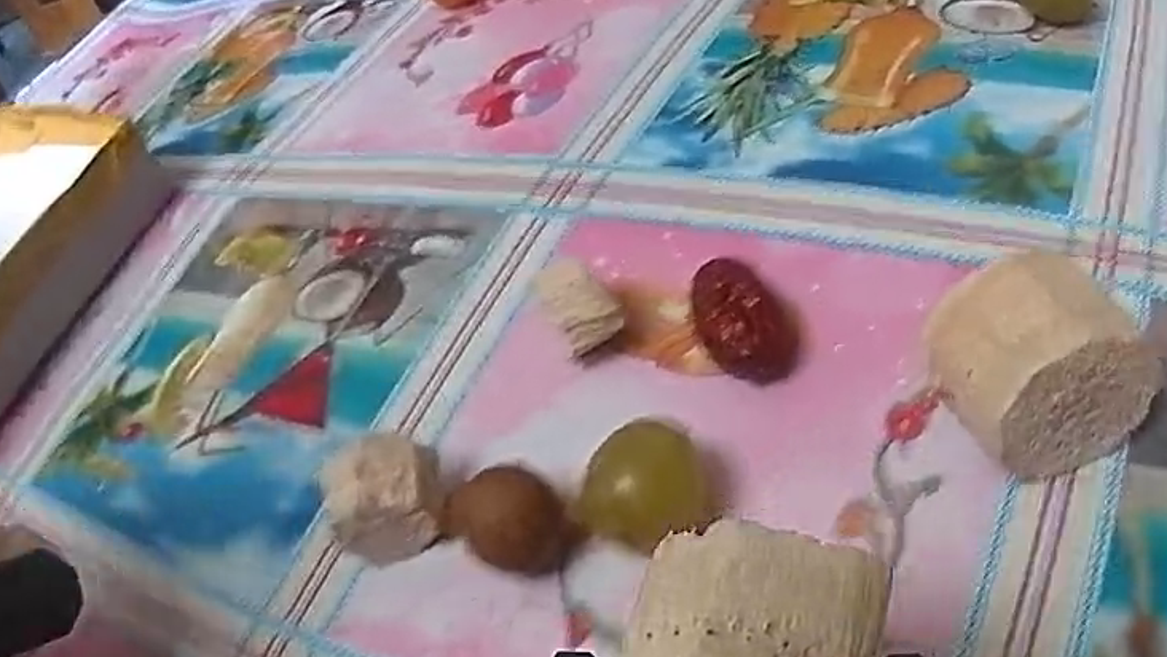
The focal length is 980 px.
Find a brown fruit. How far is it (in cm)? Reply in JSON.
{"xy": [509, 517], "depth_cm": 17.8}
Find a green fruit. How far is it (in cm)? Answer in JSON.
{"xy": [641, 488], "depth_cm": 17.5}
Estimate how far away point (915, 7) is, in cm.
29.1
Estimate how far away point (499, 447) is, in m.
0.21
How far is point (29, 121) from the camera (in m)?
0.34
